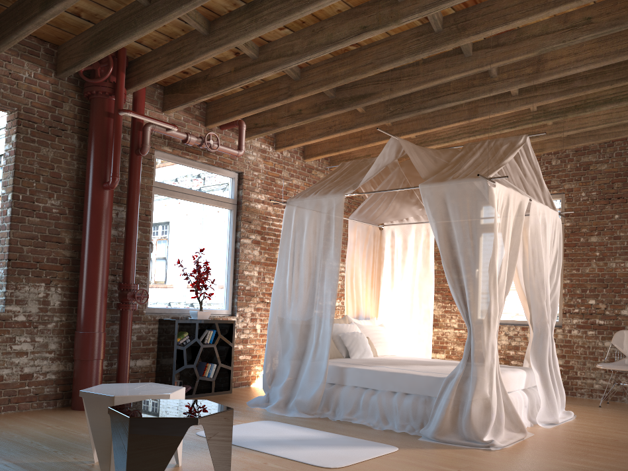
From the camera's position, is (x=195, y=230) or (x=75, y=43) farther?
(x=195, y=230)

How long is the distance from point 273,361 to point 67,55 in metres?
3.45

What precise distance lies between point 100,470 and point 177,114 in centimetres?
440

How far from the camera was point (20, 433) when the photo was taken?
171 inches

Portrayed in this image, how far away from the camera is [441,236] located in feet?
16.1

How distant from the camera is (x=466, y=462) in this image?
3837mm

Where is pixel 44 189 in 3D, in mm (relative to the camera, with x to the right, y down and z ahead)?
(-2477, -414, 5505)

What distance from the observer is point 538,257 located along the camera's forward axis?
5.47 meters

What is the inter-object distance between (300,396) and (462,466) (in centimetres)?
200

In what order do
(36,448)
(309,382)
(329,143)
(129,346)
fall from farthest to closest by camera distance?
(329,143) → (129,346) → (309,382) → (36,448)

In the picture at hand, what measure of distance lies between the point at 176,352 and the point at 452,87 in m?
4.04

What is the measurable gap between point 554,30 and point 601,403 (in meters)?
4.15

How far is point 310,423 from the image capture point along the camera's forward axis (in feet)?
16.5

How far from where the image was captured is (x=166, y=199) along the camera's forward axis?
21.8 feet

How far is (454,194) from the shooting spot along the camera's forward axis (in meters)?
4.83

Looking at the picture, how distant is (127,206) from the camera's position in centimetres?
593

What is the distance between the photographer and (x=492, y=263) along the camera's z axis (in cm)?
460

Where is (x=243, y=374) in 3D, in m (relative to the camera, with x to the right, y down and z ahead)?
(-0.87, 1.75, 7.24)

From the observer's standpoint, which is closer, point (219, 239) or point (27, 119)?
point (27, 119)

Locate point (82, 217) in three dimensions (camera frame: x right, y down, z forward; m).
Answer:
(-2.24, -0.17, 5.77)

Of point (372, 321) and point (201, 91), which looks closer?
point (201, 91)

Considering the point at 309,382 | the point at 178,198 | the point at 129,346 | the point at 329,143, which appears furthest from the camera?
the point at 329,143

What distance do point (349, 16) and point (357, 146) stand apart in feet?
9.37
